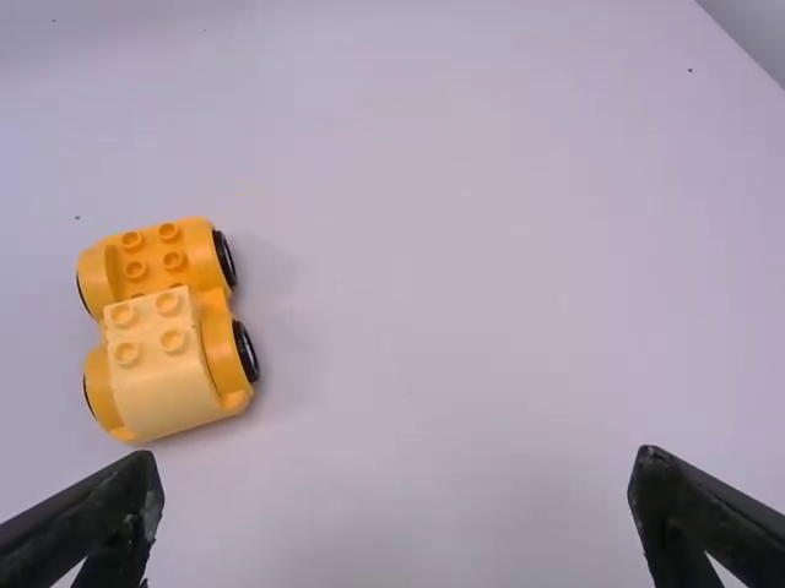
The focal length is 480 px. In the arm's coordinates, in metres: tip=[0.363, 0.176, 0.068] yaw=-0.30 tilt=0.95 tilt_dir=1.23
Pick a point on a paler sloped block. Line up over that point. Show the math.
Paler sloped block: at (166, 381)
Going straight down, the gripper lands at: (382, 518)
Gap right in the picture: about -0.079 m
Gap up in the picture: about 0.041 m
Picture right, in the arm's axes = (cos(yaw), sin(yaw)) = (cos(-0.30), sin(-0.30)) = (0.955, -0.296)
Picture up, in the arm's axes = (-sin(yaw), cos(yaw)) = (0.296, 0.955)
Move = gap right * picture right + gap up * picture up = -0.079 * (0.955, -0.296) + 0.041 * (0.296, 0.955) = (-0.063, 0.063) m
Goal = tip + move = (0.363, 0.176) + (-0.063, 0.063) = (0.300, 0.239) m
Length of the move = sqrt((-0.063)^2 + 0.063^2) = 0.089 m
Lined up before the move (within 0.02 m)? 0.089 >= 0.02, so no
